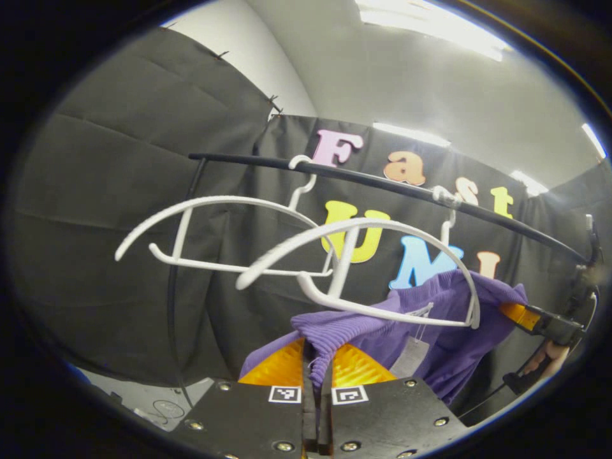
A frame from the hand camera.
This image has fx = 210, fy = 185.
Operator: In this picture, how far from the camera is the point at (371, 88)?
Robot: The camera is 7.2 ft from the point at (371, 88).
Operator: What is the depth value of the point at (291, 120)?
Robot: Approximately 4.5 ft.
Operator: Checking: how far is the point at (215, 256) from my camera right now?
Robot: Its depth is about 3.3 ft.
